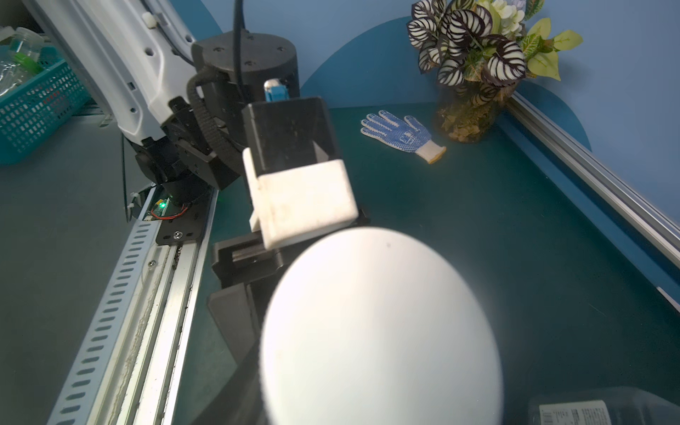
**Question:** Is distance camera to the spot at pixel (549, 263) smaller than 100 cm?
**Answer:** Yes.

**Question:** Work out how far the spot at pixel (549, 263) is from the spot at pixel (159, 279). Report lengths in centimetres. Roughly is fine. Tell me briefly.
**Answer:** Best guess: 64 cm.

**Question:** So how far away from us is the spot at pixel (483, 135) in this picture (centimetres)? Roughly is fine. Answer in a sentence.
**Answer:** The camera is 62 cm from the spot at pixel (483, 135).

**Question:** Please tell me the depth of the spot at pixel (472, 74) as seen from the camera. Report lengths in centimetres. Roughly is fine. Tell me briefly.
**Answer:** Roughly 44 cm.

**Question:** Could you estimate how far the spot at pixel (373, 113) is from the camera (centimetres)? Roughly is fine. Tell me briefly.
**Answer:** Close to 69 cm.

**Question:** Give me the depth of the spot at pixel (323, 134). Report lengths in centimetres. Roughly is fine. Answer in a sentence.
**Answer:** It's about 9 cm away.

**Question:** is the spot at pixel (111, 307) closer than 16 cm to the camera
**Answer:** No.

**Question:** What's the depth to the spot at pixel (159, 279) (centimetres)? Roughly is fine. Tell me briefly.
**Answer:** Around 37 cm.

